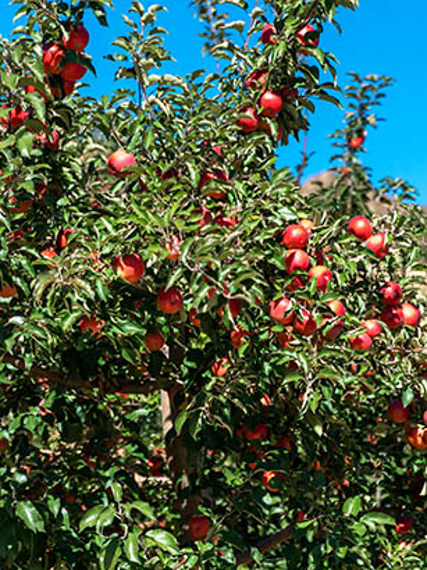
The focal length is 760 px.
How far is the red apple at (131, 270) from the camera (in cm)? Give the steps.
Edge pixels: (115, 267), (145, 267)
True span ≈ 11.0 cm
Apparent span = 145 - 115 = 30 px
Depth = focal length × true span / apparent span = 760 × 11.0 / 30 = 278.7 cm
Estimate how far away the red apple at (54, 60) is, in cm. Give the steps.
Edge pixels: (53, 43), (53, 74)
True span ≈ 12.0 cm
Apparent span = 74 - 43 = 31 px
Depth = focal length × true span / apparent span = 760 × 12.0 / 31 = 294.2 cm
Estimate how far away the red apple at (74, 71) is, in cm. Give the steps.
Edge pixels: (61, 71), (86, 71)
True span ≈ 10.0 cm
Apparent span = 86 - 61 = 25 px
Depth = focal length × true span / apparent span = 760 × 10.0 / 25 = 304.0 cm
